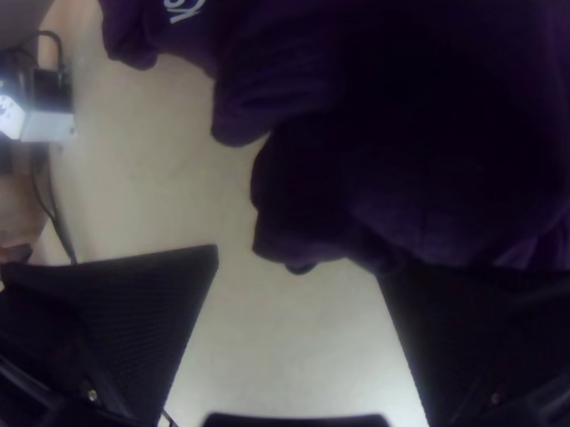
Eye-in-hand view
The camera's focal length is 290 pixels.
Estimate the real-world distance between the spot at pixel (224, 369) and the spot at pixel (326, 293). 12.8 cm
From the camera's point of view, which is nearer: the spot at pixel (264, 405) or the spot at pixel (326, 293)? the spot at pixel (326, 293)
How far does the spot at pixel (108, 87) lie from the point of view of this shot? 21.4 cm
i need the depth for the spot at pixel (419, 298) 8.2 cm
